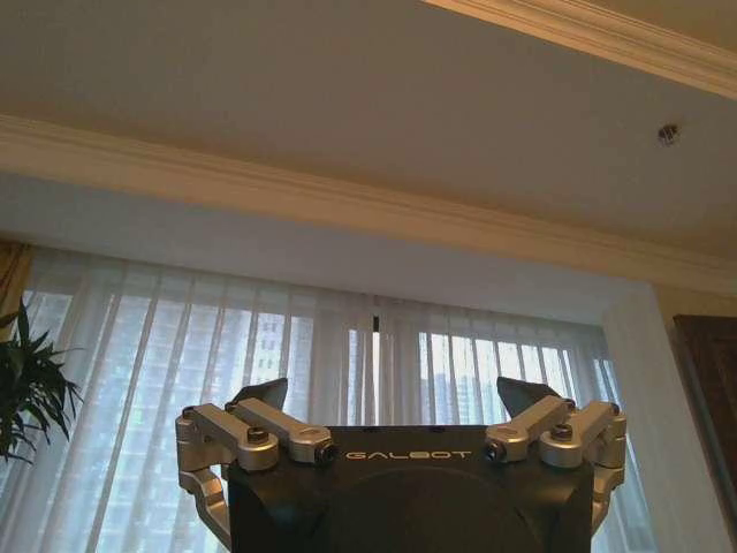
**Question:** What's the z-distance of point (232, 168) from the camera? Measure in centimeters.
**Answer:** About 199.8 cm.

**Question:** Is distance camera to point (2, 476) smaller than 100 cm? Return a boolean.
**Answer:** False

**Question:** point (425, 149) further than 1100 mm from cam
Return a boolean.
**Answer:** True

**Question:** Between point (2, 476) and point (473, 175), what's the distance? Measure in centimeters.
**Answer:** About 254.0 cm.

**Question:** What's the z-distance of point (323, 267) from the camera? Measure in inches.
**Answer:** About 96.3 in.

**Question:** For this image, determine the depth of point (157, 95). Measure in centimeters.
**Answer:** About 169.6 cm.

